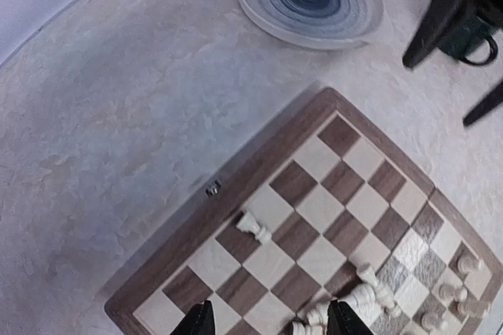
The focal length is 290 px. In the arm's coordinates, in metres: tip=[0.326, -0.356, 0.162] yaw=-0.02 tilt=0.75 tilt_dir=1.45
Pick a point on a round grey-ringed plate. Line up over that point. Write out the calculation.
Round grey-ringed plate: pixel (258, 9)
Going straight down, the gripper lands at: (254, 283)
Offset right in the image ~ 0.006 m
Offset up in the image ~ 0.289 m
Image right, in the arm's axes = (cos(yaw), sin(yaw)) = (cos(-0.02), sin(-0.02)) = (1.000, -0.020)
Image up, in the arm's axes = (-sin(yaw), cos(yaw)) = (0.020, 1.000)
Move = offset right * image right + offset up * image up = 0.006 * (1.000, -0.020) + 0.289 * (0.020, 1.000) = (0.012, 0.289) m
New position = tip + move = (0.326, -0.356) + (0.012, 0.289) = (0.338, -0.067) m
Distance to move = sqrt(0.012**2 + 0.289**2) = 0.289 m
Lined up before moving (within 0.02 m)? 0.289 >= 0.02, so no
